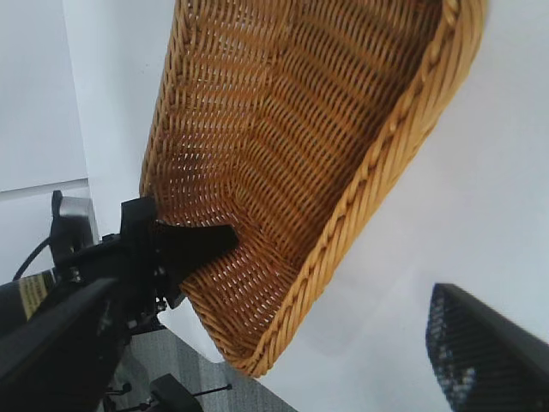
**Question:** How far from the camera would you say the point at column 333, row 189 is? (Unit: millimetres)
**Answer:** Approximately 318 millimetres.

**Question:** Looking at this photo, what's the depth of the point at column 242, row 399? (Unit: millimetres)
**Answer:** Approximately 1894 millimetres.

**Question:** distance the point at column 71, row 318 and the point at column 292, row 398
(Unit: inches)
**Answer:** Approximately 14.8 inches.

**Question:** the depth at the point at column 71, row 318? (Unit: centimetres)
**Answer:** Approximately 9.2 centimetres.

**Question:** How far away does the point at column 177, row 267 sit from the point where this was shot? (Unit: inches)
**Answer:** Approximately 12.8 inches.

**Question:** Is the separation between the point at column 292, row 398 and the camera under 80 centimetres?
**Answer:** Yep.

